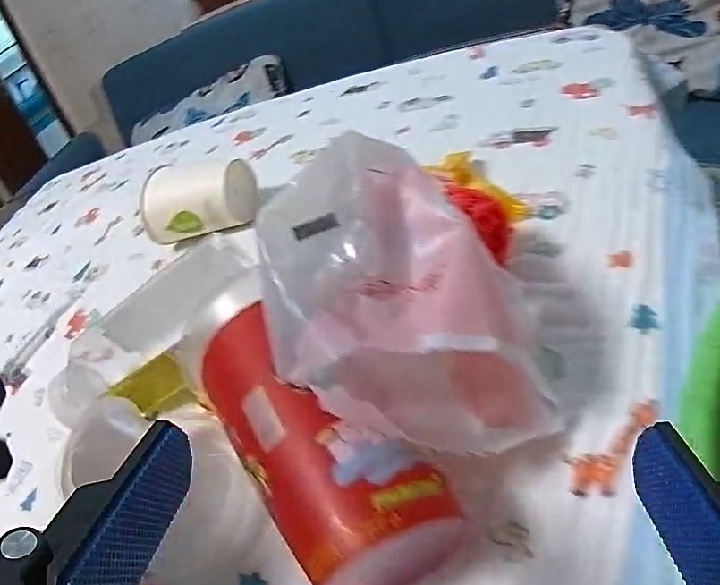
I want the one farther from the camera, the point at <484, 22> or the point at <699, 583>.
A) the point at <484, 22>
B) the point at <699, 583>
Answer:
A) the point at <484, 22>
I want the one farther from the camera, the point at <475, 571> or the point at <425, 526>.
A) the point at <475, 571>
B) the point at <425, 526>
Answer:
A) the point at <475, 571>
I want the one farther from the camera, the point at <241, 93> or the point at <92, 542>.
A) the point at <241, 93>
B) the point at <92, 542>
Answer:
A) the point at <241, 93>
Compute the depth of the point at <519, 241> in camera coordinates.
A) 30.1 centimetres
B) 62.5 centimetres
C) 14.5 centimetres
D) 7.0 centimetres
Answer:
A) 30.1 centimetres
